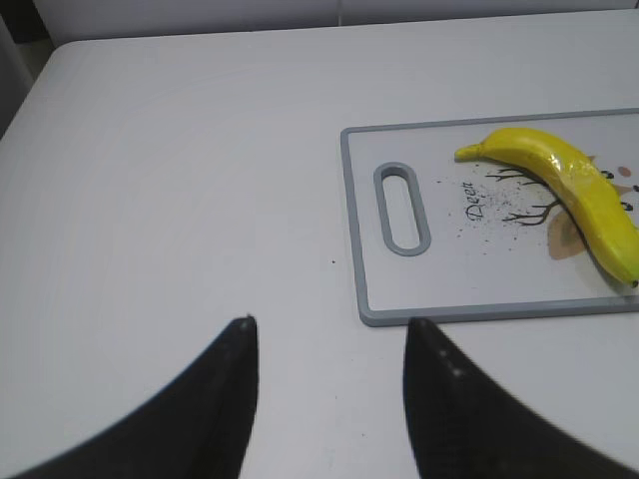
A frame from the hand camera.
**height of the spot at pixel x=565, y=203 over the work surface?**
15 mm

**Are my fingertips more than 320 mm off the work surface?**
no

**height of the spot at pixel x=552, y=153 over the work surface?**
36 mm

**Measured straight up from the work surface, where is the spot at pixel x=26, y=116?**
0 mm

